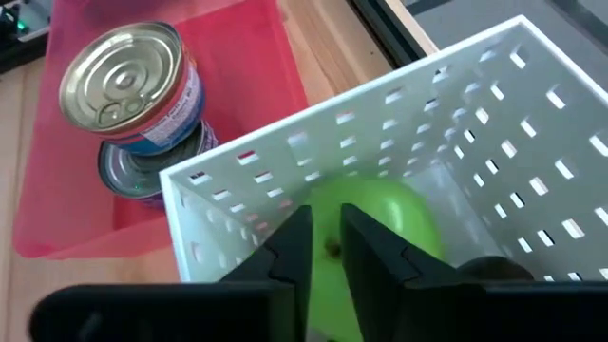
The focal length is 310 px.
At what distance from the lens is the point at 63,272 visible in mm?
237

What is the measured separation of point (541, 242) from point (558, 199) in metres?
0.032

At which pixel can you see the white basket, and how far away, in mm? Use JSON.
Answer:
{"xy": [494, 123], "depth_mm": 141}

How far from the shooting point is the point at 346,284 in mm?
112

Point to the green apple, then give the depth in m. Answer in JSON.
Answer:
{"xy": [404, 214], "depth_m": 0.122}

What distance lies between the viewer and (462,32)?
1.296 meters

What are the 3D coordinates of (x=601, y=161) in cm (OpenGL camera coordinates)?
(9.7, 0.2, -10.0)

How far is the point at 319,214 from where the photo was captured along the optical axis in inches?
5.06

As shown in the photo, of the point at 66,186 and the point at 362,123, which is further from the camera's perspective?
the point at 66,186

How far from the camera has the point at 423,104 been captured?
5.10 inches

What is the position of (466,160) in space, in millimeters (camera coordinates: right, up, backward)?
(95, 5, -178)

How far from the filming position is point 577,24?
120.8 centimetres

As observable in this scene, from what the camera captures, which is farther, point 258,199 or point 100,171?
point 100,171

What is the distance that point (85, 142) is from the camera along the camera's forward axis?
24.5 cm

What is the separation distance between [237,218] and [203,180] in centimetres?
4.8

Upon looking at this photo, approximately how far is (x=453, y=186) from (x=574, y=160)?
0.095 m

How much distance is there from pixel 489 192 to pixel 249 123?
0.181 metres

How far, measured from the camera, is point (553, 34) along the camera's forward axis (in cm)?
120.9
